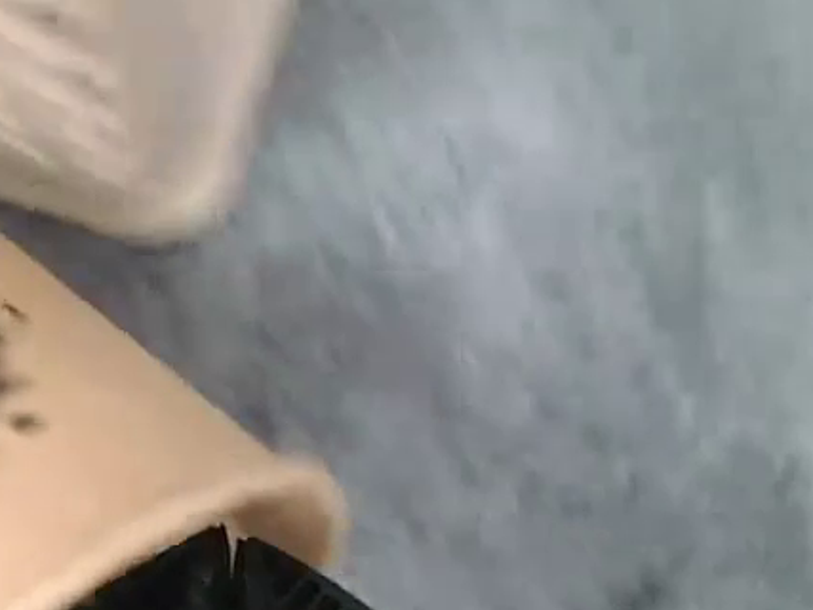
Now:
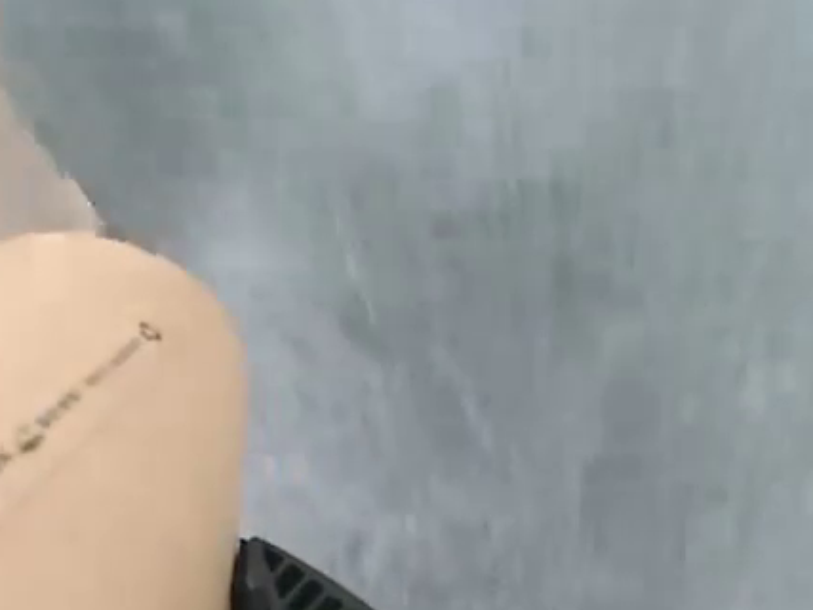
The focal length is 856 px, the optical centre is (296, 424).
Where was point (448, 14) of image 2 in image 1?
out of view
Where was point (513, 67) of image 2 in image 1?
out of view
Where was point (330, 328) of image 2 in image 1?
[629, 304]
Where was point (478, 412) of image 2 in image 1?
out of view
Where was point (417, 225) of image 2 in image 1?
out of view
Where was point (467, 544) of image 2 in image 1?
out of view
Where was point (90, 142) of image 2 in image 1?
out of view
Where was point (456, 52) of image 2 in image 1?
out of view
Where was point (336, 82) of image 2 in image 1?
out of view
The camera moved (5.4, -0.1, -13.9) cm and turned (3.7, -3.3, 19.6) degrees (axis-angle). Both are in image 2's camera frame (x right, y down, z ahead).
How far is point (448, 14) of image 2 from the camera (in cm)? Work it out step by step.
Match in image 1: out of view, so can't triangulate
Depth ≈ 31.3 cm
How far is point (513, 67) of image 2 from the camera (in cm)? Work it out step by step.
Match in image 1: out of view, so can't triangulate
Depth ≈ 31.2 cm
